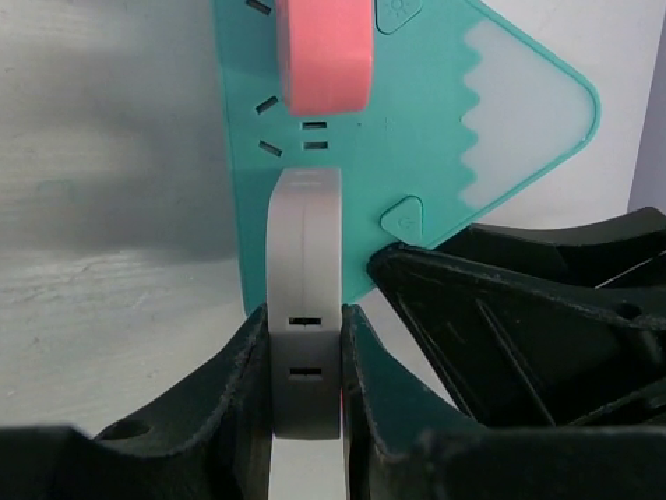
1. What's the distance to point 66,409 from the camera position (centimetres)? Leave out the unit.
20.6
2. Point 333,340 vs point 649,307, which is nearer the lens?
point 333,340
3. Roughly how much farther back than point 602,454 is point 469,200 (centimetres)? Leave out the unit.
13.7
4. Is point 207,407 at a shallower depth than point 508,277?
yes
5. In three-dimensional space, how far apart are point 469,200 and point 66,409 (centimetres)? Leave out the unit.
16.5
